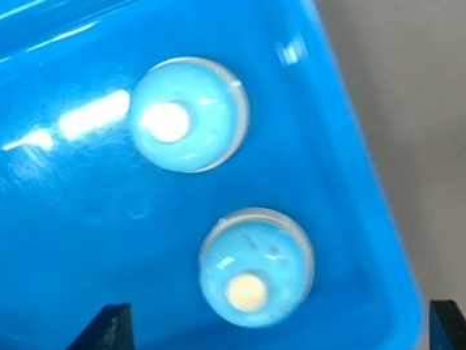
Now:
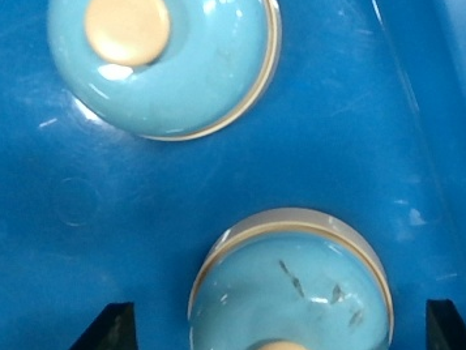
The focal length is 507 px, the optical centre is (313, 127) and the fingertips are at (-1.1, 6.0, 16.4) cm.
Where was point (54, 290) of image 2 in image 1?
[125, 253]
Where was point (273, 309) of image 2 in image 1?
[242, 259]
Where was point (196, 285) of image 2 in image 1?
[203, 247]
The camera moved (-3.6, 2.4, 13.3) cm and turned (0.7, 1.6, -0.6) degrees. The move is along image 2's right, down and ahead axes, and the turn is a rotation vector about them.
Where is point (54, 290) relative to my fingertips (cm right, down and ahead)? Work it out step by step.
Same point in image 1: (125, 253)
Lens distortion: small
With the camera's turn undone = (125, 253) rotated by (-0.7, -1.6, 0.6) degrees = (107, 259)
Disparity in x = 107 - 54 = 53 px
Pixels from centre = 107 - 313 = -206 px
Depth = (focal length * move right - pixels from centre * move ahead) / disparity = (507 * (-3.6) - (-206) * 13.3) / 53 = (-1825.2 - (-2739.8)) / 53 = 914.6 / 53 = 17.3 cm
Right of the camera = (x - centre x) * depth / focal length = (54 - 313) * 17.3 / 507 = -8.8 cm
Down from the camera = (y - centre y) * depth / focal length = (290 - 127) * 17.3 / 507 = 5.6 cm
From the fingertips = (right, down, depth) - fingertips = (-8.8, 5.6, 17.3) - (-1.1, 6.0, 16.4) = (-7.7, -0.4, 0.9) cm
Would closing now pinch that exact spot? no
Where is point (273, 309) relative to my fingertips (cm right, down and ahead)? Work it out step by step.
Same point in image 1: (242, 259)
Lens distortion: small
With the camera's turn undone = (242, 259) rotated by (-0.7, -1.6, 0.6) degrees = (226, 265)
Disparity in x = 226 - 273 = -47 px
Pixels from centre = 226 - 313 = -87 px
Depth = (focal length * move right - pixels from centre * move ahead) / disparity = (507 * (-3.6) - (-87) * 13.3) / (-47) = (-1825.2 - (-1157.1)) / (-47) = -668.1 / (-47) = 14.2 cm
Right of the camera = (x - centre x) * depth / focal length = (273 - 313) * 14.2 / 507 = -1.1 cm
Down from the camera = (y - centre y) * depth / focal length = (309 - 127) * 14.2 / 507 = 5.1 cm
From the fingertips = (right, down, depth) - fingertips = (-1.1, 5.1, 14.2) - (-1.1, 6.0, 16.4) = (0.0, -0.9, -2.2) cm
Would closing now pinch that exact spot? maybe
